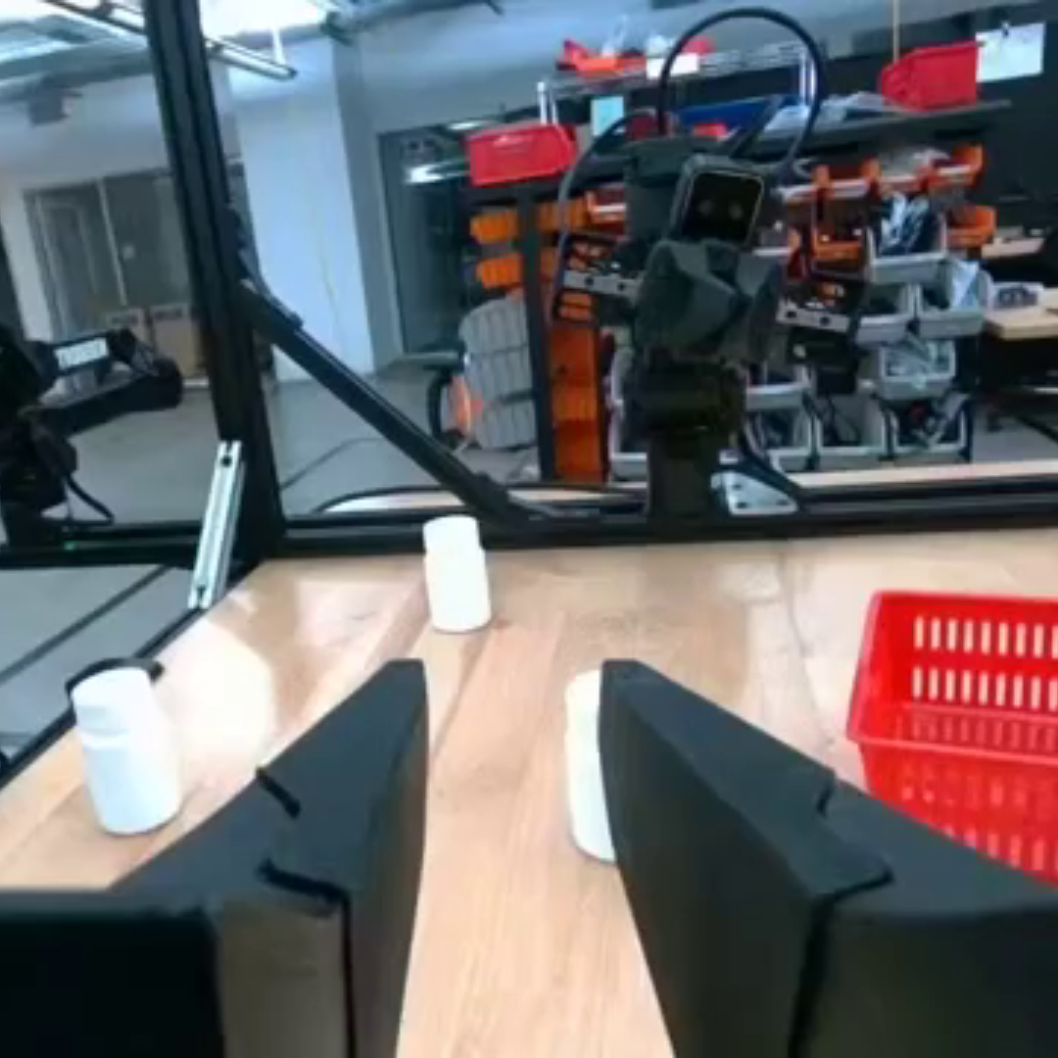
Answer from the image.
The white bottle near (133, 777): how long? 7.8 centimetres
